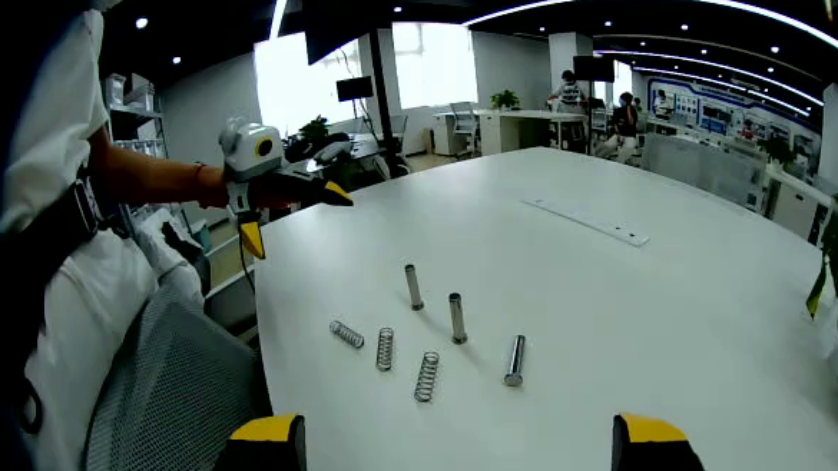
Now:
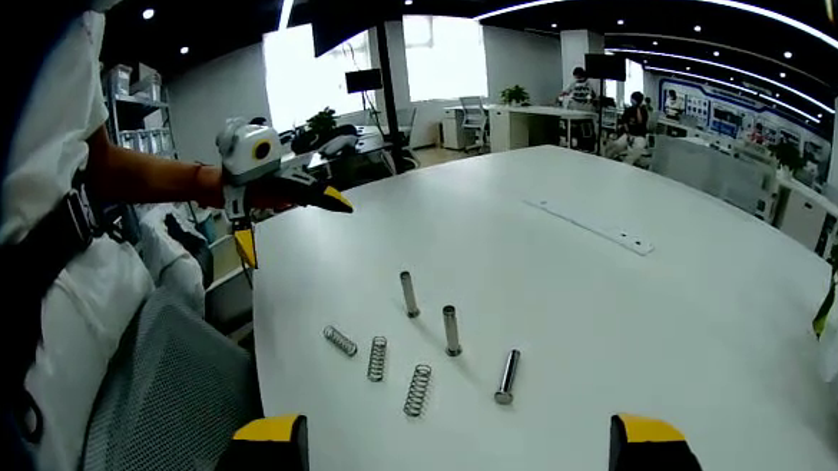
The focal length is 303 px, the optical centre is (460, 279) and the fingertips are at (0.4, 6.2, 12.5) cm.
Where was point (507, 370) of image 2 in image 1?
[514, 355]
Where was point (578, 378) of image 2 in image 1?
[582, 362]
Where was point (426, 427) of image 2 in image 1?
[433, 415]
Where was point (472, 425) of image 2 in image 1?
[478, 413]
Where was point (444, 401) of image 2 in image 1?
[453, 387]
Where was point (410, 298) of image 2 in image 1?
[414, 291]
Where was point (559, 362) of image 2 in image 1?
[563, 348]
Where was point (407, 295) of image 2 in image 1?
[411, 288]
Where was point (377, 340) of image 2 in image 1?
[384, 331]
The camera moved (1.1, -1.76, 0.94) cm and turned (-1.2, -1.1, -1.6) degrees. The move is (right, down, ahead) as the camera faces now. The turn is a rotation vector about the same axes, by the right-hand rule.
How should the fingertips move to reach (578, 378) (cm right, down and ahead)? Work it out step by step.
Same point in image 1: (582, 362)
Lens distortion: too large to triangulate
Estimated depth: about 26.6 cm
Right of the camera: about 11.3 cm
Down from the camera: about 9.6 cm
Offset = (right, down, depth) - fingertips = (11.3, 9.6, 26.6) - (0.4, 6.2, 12.5) = (10.9, 3.4, 14.1) cm
Between the fingers? no
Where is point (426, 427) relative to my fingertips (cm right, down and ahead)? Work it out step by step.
Same point in image 1: (433, 415)
Lens distortion: too large to triangulate
Estimated depth: about 23.7 cm
Right of the camera: about -3.0 cm
Down from the camera: about 12.7 cm
Offset = (right, down, depth) - fingertips = (-3.0, 12.7, 23.7) - (0.4, 6.2, 12.5) = (-3.4, 6.5, 11.2) cm
Between the fingers? no
